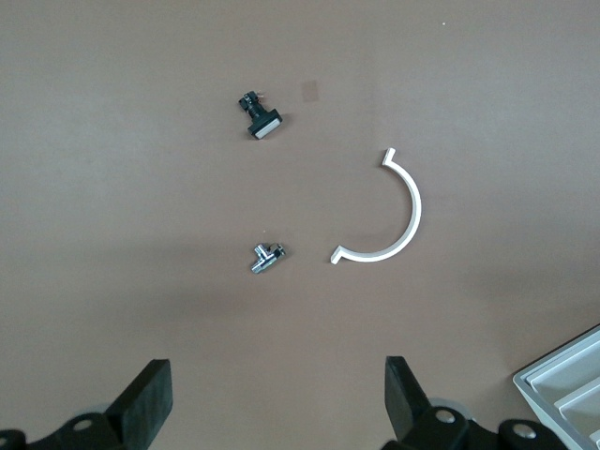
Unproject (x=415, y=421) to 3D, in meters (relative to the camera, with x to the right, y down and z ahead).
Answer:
(0.034, 0.058, 0.110)

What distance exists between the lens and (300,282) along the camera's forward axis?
0.587 m

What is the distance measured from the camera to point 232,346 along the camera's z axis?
0.607 metres

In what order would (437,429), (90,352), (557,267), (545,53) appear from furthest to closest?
(90,352) > (557,267) > (545,53) > (437,429)

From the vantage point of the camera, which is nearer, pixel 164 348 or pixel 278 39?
pixel 278 39

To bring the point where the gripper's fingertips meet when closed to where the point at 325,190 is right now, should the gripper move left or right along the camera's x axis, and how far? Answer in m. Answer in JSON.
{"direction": "right", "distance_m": 0.046}

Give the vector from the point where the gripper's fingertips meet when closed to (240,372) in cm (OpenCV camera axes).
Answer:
(-9.6, 18.1, 45.0)

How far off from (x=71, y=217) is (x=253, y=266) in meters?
0.307

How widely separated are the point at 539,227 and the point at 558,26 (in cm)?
29.1

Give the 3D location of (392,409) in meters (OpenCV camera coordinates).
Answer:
(0.034, 0.068, 0.136)

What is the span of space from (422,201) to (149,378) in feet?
1.644

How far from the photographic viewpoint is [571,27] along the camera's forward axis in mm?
518

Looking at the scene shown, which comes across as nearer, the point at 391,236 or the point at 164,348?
the point at 391,236

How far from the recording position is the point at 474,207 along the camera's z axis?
22.05 inches

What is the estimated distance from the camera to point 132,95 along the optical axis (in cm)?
55.3

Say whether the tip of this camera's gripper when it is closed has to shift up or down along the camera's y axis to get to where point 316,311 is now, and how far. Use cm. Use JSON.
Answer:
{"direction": "down", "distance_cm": 7.3}

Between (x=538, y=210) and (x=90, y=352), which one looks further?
(x=90, y=352)

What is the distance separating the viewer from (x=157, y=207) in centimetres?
57.7

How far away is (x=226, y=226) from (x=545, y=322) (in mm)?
536

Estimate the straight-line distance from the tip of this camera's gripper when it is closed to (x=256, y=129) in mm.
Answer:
423

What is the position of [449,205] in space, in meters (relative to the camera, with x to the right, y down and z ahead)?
(0.227, -0.036, 0.561)

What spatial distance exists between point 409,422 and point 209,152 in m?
0.513

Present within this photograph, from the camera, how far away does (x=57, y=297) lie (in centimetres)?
60.5

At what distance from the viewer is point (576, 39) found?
1.706 feet

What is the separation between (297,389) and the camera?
615mm

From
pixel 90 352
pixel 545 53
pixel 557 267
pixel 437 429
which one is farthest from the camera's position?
pixel 90 352
